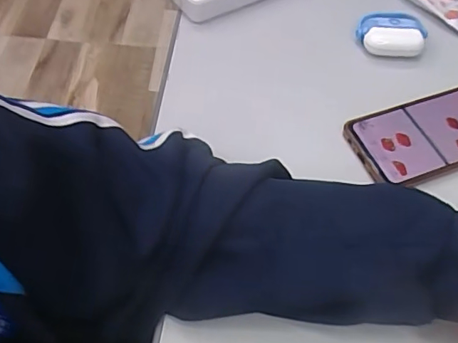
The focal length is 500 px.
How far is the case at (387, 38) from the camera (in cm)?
50.4
